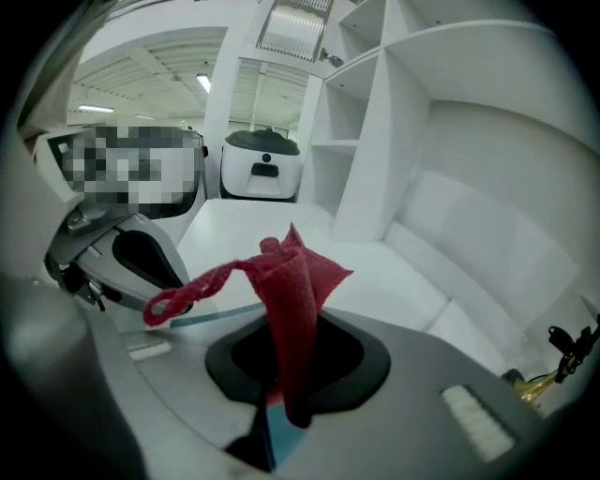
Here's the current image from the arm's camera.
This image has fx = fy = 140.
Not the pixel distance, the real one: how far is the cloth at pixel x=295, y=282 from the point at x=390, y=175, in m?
roughly 0.386 m
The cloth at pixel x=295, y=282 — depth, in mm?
77 mm or so.
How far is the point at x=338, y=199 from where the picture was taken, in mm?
The point at x=338, y=199 sits about 615 mm away.
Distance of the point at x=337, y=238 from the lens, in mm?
Roughly 376 mm.
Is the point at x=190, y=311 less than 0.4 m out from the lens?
Yep
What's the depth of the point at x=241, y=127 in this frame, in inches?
Looks like 162.0 in.
